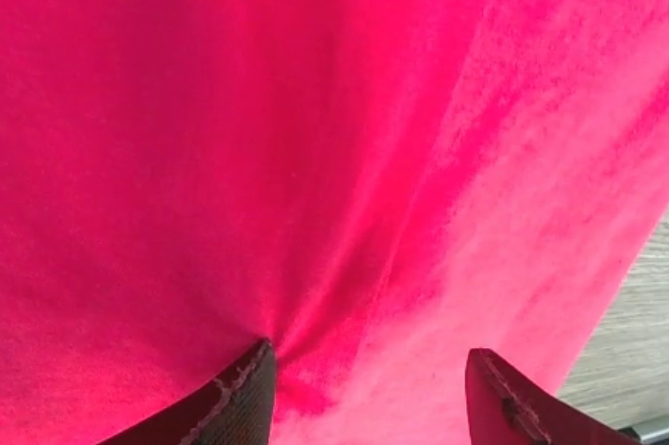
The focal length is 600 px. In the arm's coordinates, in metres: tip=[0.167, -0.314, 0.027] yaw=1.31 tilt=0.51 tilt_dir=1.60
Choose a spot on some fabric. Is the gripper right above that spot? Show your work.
Fabric: pixel (379, 141)
Going straight down, the gripper lands at: (358, 336)
Error right in the image ≈ 0.007 m
Error up in the image ≈ 0.052 m
Image right, in the arm's axes = (cos(yaw), sin(yaw)) = (cos(1.31), sin(1.31)) = (0.258, 0.966)
Image up, in the arm's axes = (-sin(yaw), cos(yaw)) = (-0.966, 0.258)
Move = error right × image right + error up × image up = 0.007 × (0.258, 0.966) + 0.052 × (-0.966, 0.258) = (-0.048, 0.020) m
New position = tip + move = (0.167, -0.314) + (-0.048, 0.020) = (0.119, -0.294) m
Distance to move = √((-0.048)² + 0.020²) = 0.052 m
Lined up (within 0.02 m)? 0.052 ≥ 0.02, so no
